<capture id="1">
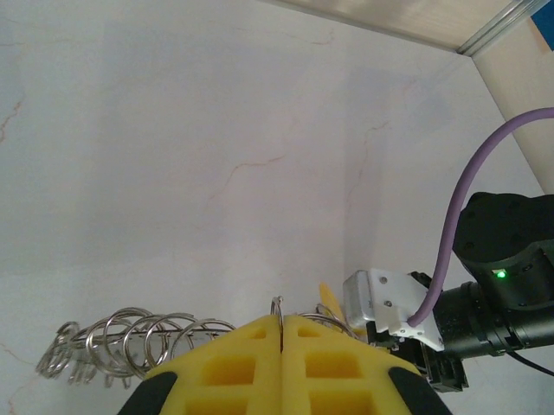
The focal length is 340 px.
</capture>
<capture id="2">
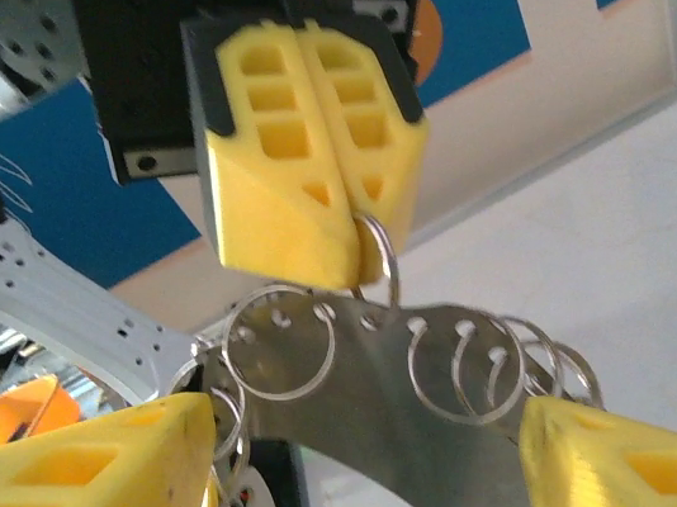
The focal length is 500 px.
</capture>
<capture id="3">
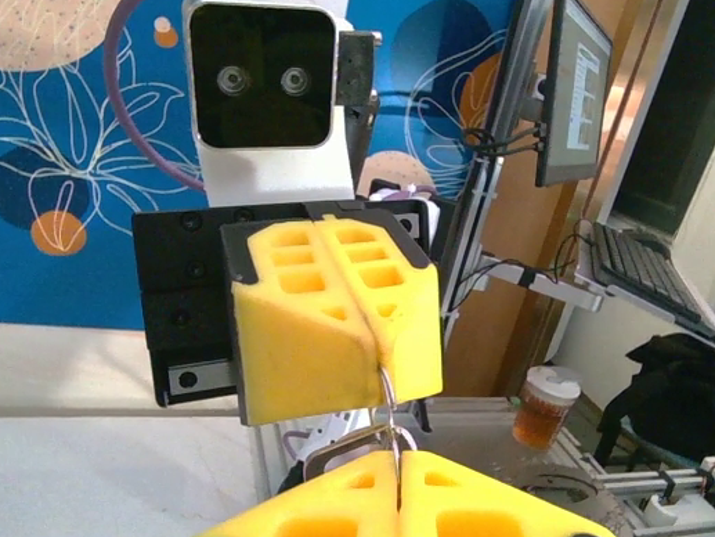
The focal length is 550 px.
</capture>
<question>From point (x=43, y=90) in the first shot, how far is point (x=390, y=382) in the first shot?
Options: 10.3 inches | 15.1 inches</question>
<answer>15.1 inches</answer>
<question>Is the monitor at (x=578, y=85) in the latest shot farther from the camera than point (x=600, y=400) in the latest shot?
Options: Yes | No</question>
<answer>No</answer>
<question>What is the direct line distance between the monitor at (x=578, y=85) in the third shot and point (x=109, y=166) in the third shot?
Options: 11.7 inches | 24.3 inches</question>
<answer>24.3 inches</answer>
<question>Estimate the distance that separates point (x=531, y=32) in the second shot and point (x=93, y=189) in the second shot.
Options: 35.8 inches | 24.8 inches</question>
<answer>24.8 inches</answer>
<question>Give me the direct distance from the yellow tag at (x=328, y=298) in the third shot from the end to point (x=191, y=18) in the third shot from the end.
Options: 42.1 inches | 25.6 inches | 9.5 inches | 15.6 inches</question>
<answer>15.6 inches</answer>
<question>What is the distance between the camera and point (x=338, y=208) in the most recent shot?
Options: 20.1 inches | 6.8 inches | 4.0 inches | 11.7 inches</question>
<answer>6.8 inches</answer>
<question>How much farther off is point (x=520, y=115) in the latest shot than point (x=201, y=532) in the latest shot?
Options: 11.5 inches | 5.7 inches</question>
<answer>5.7 inches</answer>
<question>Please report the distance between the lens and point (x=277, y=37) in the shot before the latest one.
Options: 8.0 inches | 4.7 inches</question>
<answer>4.7 inches</answer>
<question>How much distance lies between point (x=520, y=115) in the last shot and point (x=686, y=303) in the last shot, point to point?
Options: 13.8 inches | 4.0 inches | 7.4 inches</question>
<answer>13.8 inches</answer>
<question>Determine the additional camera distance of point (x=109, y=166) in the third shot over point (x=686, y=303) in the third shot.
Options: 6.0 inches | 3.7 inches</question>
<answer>3.7 inches</answer>
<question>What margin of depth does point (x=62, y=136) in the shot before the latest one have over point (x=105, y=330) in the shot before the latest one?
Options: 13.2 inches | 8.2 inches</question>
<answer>8.2 inches</answer>
